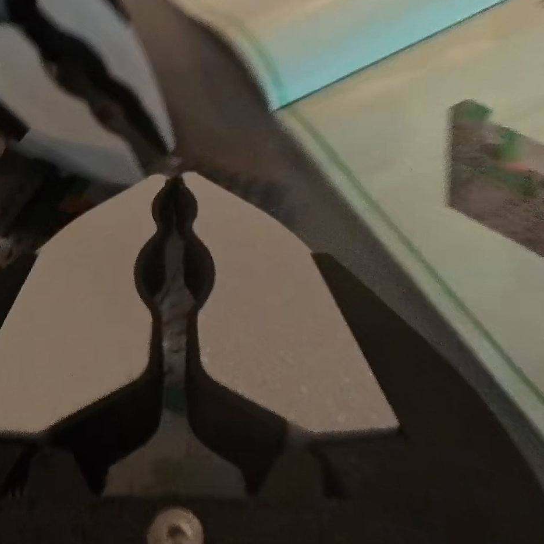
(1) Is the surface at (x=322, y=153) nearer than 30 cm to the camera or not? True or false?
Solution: True
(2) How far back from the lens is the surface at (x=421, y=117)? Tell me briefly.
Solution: Somewhere near 22.1 cm.
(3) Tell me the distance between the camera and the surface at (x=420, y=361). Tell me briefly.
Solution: Looks like 8.3 cm.
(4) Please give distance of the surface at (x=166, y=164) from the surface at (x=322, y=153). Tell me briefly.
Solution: Best guess: 7.0 cm.
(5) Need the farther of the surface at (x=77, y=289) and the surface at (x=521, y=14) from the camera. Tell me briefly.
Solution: The surface at (x=521, y=14) is more distant.
